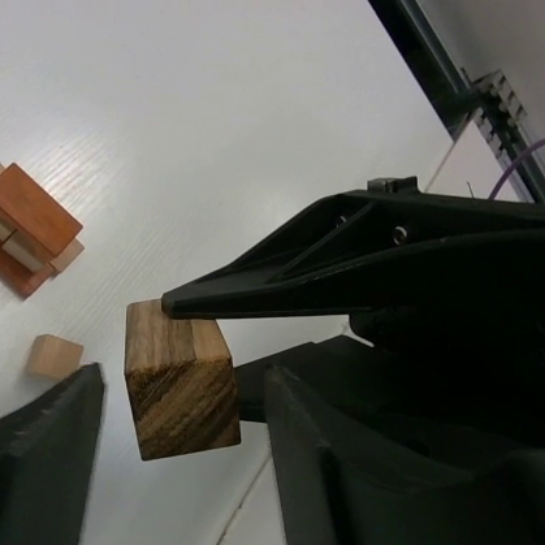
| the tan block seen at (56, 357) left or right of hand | left |
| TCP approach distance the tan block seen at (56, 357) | 13.2 cm |
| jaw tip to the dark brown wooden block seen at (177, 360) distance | 1.3 cm |
